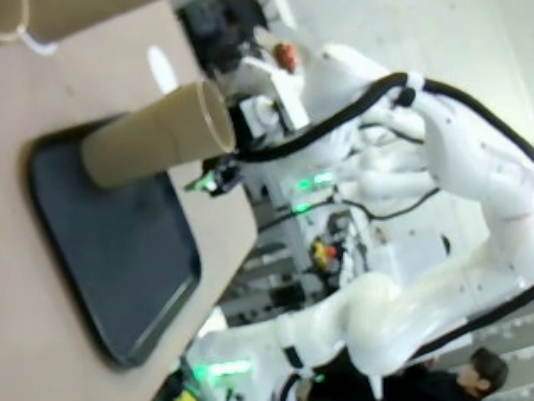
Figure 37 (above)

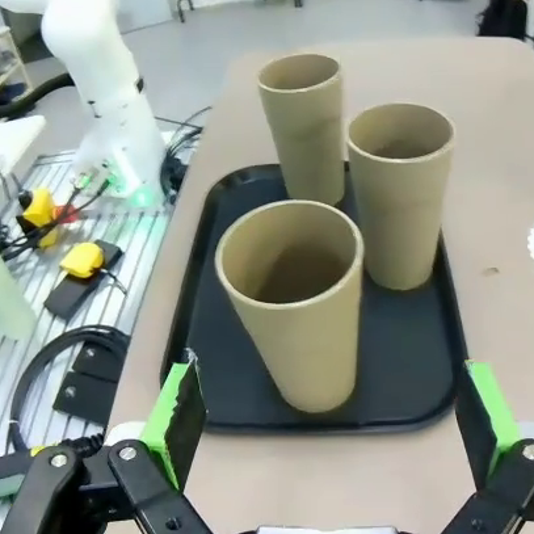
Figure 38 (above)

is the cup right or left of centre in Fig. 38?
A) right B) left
A

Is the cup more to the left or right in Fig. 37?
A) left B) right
A

